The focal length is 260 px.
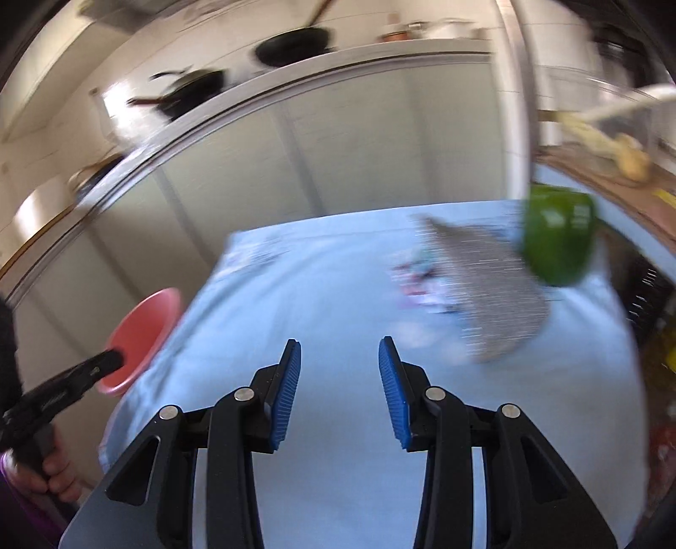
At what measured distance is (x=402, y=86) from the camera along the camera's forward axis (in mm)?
605

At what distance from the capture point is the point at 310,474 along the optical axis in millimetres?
143

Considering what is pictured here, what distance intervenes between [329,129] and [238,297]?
57.0cm

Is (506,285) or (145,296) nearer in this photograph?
(506,285)

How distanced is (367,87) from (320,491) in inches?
32.94

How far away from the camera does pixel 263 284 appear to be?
1.072 feet

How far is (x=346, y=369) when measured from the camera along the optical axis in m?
0.20

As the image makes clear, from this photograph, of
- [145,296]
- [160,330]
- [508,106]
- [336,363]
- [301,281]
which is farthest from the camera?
[145,296]

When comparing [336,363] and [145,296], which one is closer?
[336,363]

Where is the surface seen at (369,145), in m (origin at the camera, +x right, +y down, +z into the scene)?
(0.093, -0.400, 0.706)

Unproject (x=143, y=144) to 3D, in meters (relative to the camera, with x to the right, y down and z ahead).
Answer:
(-0.568, -0.391, 0.519)

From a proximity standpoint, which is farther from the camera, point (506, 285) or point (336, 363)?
point (336, 363)

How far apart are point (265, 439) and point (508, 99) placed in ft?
3.52

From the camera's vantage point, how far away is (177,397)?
0.731 ft

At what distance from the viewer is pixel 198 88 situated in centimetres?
64.4

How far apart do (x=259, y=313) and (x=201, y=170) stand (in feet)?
1.93

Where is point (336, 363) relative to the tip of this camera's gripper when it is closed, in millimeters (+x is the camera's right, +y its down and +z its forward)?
(-3, 34, 82)

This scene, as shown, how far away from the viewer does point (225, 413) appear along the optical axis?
6.4 cm

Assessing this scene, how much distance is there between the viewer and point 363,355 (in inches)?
8.24

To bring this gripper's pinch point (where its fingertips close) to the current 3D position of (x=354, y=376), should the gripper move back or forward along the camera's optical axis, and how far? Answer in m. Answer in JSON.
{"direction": "forward", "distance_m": 0.067}

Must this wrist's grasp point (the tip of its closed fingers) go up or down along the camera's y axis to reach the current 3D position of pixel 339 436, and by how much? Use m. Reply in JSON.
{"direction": "down", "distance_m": 0.076}

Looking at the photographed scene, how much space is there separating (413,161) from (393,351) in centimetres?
80.3

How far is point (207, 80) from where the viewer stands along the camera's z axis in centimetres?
64.5

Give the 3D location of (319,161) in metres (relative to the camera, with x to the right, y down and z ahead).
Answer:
(-0.058, -0.346, 0.707)

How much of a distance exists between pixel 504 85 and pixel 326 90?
63.6 cm

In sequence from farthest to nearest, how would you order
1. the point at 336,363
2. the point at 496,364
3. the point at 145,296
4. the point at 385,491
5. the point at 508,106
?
the point at 145,296 > the point at 508,106 > the point at 336,363 > the point at 496,364 > the point at 385,491

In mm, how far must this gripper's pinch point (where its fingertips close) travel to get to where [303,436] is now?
94
